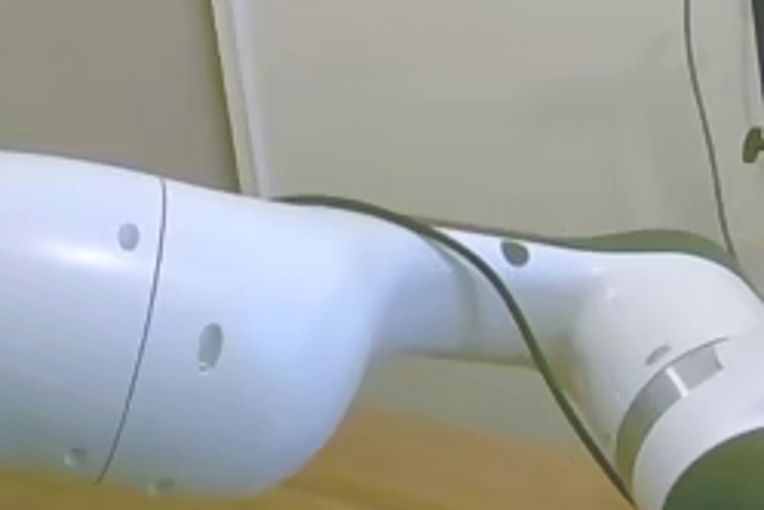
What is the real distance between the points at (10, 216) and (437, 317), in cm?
21.2
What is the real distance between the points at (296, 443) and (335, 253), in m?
0.066
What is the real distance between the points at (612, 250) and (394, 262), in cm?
13.2
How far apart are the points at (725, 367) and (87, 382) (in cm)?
25.0
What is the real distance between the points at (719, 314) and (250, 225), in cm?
22.0
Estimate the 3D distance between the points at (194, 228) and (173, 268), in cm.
1.8
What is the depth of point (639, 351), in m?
0.512
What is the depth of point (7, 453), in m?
0.387
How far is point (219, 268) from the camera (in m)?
0.387
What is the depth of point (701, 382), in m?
0.478
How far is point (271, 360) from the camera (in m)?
0.387
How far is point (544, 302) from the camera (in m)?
0.544
